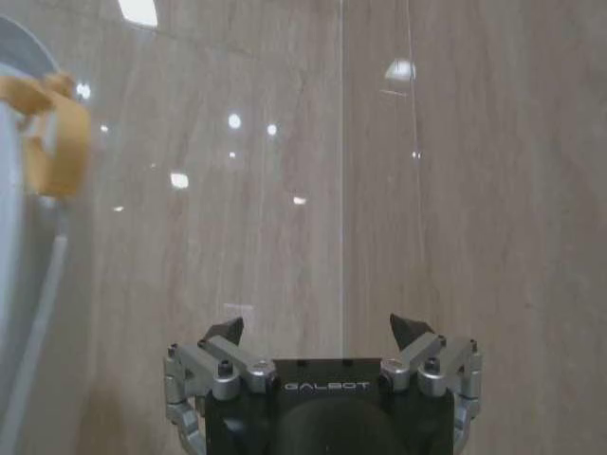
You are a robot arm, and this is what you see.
Query: how far away is the point at (353, 126) from the camera in this shot
Measure in cm. Format: JSON
Result: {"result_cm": 49.3}
Query: how far away is the point at (488, 140) from the camera in this shot
Measure in cm. Format: JSON
Result: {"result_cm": 21.0}
Query: how far away is the point at (493, 366) from the camera in this shot
Measure in cm. Format: JSON
Result: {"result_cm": 19.1}
Query: how far away is the point at (161, 211) from the camera in this shot
Measure in cm. Format: JSON
Result: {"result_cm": 46.2}
Query: how far away is the point at (25, 46) from the camera in this shot
Measure in cm. Format: JSON
Result: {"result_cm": 26.5}
Query: how far away is the point at (437, 152) from the camera in this shot
Measure in cm. Format: JSON
Result: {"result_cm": 26.6}
Query: Determine the distance from the point at (437, 152) to the point at (501, 256). Measure in cm. Format: JSON
Result: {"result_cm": 9.9}
Query: Need depth of the point at (501, 256) from the camera. Measure in cm. Format: JSON
Result: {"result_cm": 19.2}
